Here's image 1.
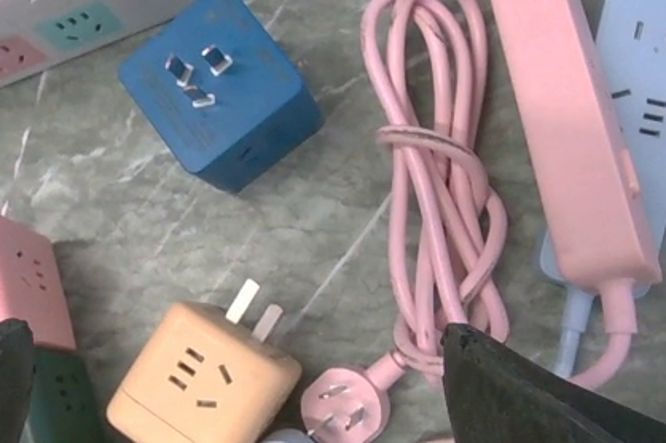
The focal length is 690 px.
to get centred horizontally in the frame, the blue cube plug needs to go right.
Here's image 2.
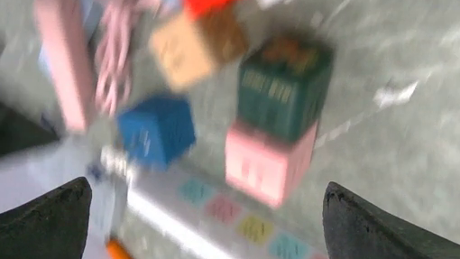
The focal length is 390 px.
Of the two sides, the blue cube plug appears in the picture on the left.
